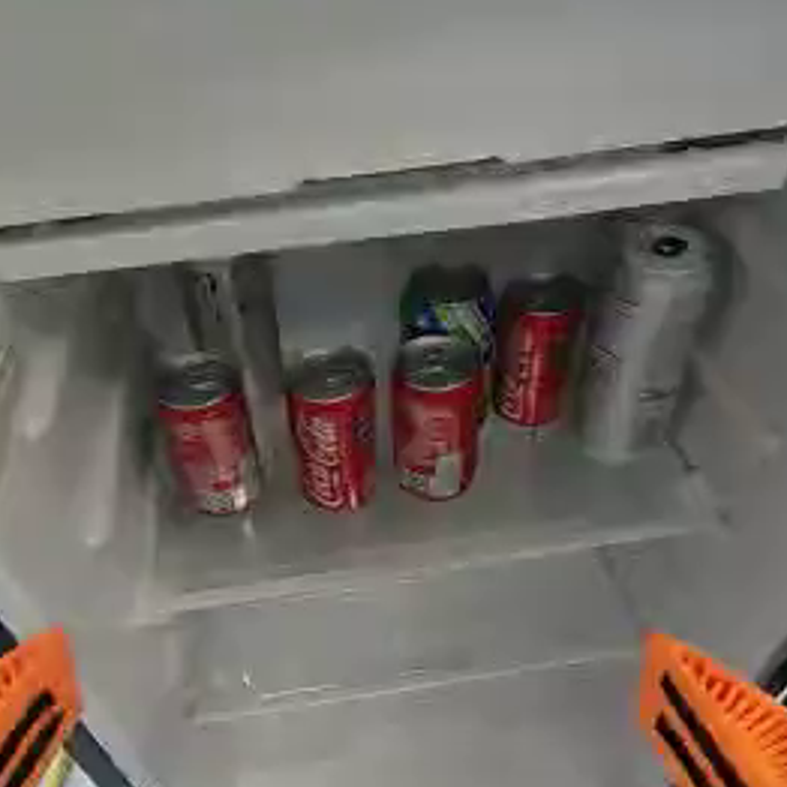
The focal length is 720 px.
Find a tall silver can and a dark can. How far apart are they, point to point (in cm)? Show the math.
Tall silver can: pixel (650, 307), depth: about 42.2 cm
Dark can: pixel (437, 367), depth: about 44.7 cm
Offset in the image plane: about 12.6 cm
Depth offset = 44.7 - 42.2 = 2.5 cm
Total distance = sqrt(offset in the image plane^2 + depth offset^2) = sqrt(12.6^2 + 2.5^2) = 12.8 cm
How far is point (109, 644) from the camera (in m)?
0.40
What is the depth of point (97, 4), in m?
0.22
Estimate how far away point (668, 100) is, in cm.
27.3
